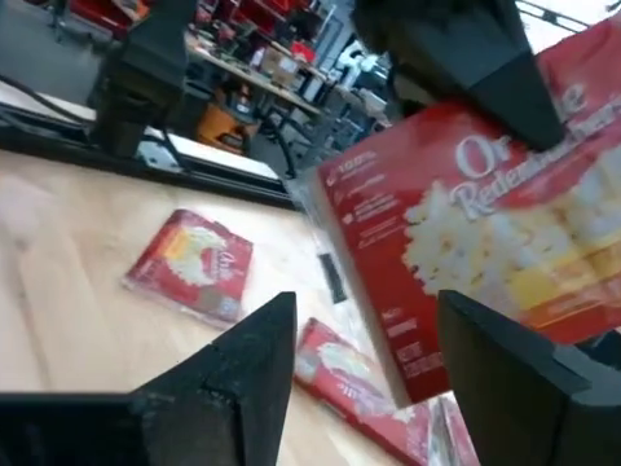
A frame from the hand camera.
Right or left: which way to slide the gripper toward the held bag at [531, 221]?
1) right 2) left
1) right
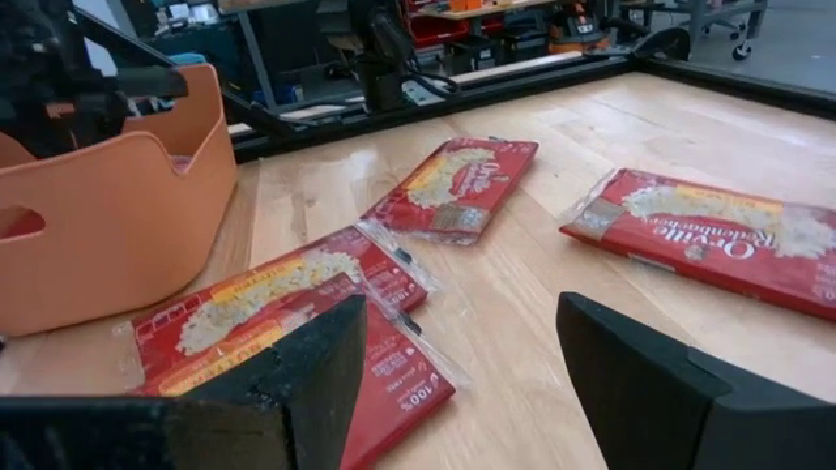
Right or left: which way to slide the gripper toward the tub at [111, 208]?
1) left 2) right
1) left
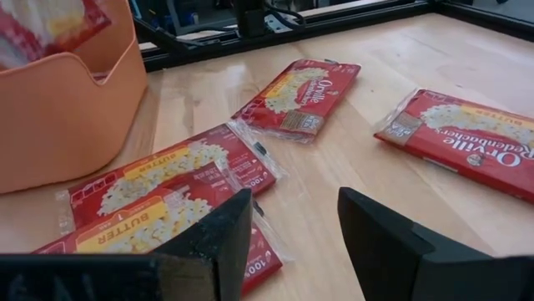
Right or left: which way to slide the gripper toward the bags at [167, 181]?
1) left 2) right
1) left
